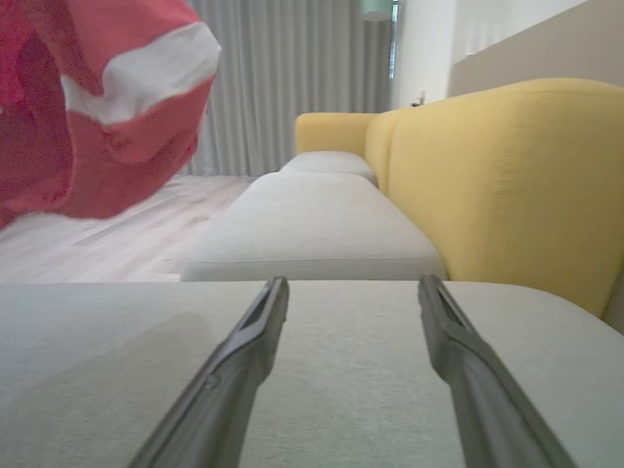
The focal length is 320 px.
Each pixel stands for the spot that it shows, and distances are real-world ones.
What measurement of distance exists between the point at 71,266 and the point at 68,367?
4.752ft

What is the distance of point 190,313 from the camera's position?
0.376 metres

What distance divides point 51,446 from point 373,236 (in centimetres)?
61.2

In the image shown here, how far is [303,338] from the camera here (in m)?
0.322

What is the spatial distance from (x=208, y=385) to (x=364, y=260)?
23.87 inches

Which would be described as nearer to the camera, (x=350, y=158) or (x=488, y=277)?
(x=488, y=277)

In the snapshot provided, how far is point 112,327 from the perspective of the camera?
0.353 meters

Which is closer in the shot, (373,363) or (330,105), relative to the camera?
(373,363)

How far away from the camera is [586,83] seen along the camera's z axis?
0.512 m

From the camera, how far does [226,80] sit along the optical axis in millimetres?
3562

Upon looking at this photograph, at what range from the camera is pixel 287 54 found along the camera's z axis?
3.449m

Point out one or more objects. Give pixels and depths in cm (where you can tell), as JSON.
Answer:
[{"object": "yellow sofa backrest", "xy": [516, 181], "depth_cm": 52.9}, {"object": "garment", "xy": [54, 117]}]

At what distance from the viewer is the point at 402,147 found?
4.323 feet

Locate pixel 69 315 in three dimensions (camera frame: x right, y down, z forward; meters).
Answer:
(-0.277, 0.094, 0.384)

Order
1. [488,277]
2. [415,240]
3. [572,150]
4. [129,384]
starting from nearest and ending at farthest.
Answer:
[129,384]
[572,150]
[488,277]
[415,240]

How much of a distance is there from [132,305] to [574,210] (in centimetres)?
70.2

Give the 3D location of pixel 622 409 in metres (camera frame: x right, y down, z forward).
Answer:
(0.260, 0.147, 0.224)

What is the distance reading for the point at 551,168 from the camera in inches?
19.94
